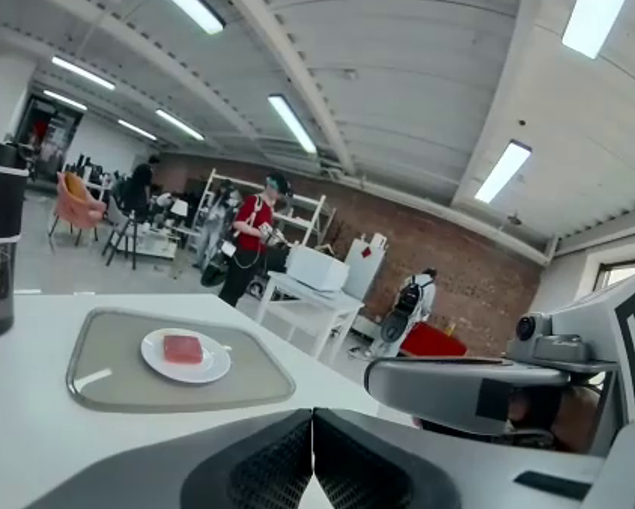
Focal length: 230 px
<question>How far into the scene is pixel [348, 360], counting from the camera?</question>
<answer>2.55 m.</answer>
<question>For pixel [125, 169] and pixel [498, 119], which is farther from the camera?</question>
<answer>Pixel [125, 169].</answer>
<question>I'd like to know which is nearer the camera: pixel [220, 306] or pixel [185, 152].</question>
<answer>Pixel [220, 306].</answer>
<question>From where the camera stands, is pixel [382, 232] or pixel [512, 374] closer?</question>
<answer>Pixel [512, 374].</answer>
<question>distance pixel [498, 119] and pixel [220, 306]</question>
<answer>2.39 m.</answer>
